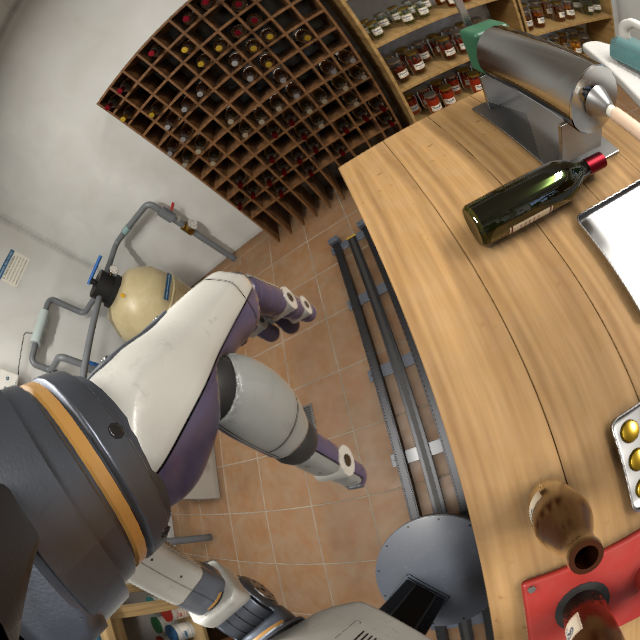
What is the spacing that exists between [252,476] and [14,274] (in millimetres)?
2314

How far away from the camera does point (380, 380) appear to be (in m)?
1.344

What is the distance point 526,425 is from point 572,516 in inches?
7.72

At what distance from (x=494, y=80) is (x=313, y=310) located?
0.694 m

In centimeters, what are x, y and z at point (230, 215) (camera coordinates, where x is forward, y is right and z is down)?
(220.8, -69.4, -81.0)

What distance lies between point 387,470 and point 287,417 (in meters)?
1.298

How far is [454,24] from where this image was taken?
1093 millimetres

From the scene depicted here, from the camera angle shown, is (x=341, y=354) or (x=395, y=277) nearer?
(x=395, y=277)

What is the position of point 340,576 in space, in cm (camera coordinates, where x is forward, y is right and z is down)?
(108.7, 9.7, 121.4)

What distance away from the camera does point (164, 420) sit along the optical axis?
0.220ft

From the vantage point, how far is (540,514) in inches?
7.35

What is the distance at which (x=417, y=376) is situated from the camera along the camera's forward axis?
1292 millimetres

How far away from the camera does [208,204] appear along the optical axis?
207.2 centimetres

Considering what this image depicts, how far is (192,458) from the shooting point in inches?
2.84

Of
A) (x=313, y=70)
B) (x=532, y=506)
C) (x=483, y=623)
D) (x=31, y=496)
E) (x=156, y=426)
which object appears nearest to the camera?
(x=31, y=496)

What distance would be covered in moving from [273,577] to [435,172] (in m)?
1.924

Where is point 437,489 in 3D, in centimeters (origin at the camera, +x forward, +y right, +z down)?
(103.1, 47.0, 67.8)

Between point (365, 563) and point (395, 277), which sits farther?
point (365, 563)

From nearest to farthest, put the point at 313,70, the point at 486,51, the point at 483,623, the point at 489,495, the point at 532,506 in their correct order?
the point at 532,506 < the point at 489,495 < the point at 486,51 < the point at 483,623 < the point at 313,70

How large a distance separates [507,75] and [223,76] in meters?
1.514

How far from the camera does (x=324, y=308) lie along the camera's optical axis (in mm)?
1734

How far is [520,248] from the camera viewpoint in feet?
1.337

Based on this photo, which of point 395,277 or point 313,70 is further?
point 313,70
